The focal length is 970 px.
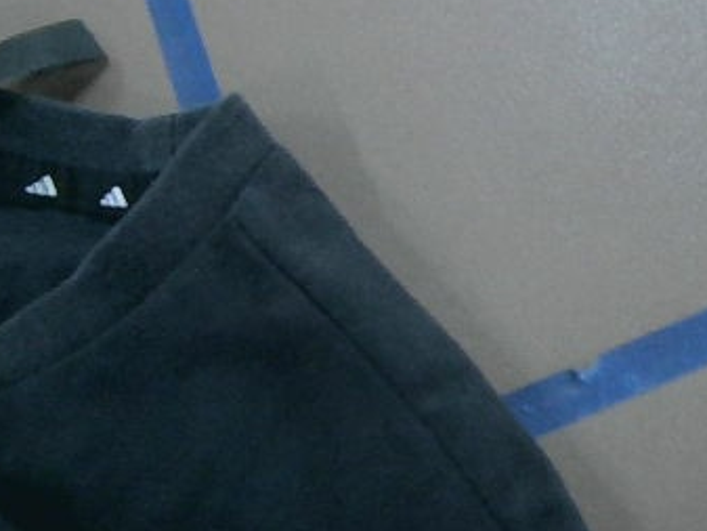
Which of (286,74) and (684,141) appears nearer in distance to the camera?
(684,141)

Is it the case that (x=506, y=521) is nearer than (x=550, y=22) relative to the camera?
Yes

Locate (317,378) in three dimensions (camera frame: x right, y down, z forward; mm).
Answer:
(-6, 21, 187)

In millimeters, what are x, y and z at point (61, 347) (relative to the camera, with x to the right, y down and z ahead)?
(-56, 16, 200)

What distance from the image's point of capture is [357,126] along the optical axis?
8.30 inches

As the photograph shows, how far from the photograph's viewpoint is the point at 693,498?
169 mm

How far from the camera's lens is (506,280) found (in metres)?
0.191

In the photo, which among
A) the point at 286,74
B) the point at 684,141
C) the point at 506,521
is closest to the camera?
the point at 506,521

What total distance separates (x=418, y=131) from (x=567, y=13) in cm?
4.2

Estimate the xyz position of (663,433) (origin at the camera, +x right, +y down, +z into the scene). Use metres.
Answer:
(0.057, 0.031, 0.174)

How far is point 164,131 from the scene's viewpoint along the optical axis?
212 mm

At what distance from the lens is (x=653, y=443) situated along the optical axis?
0.570 feet

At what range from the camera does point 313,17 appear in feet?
0.730

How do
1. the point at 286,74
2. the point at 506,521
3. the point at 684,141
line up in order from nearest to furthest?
the point at 506,521, the point at 684,141, the point at 286,74

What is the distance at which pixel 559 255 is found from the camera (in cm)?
19.0

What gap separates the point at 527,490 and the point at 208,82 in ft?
0.383

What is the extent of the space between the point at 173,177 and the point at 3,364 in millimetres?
49

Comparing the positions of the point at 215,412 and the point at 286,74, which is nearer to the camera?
the point at 215,412

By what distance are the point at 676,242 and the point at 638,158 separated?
20 mm

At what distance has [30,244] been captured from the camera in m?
0.212

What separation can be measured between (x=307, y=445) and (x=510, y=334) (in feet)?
0.142

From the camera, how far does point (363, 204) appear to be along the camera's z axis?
8.04 inches

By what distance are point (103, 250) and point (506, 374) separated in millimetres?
84
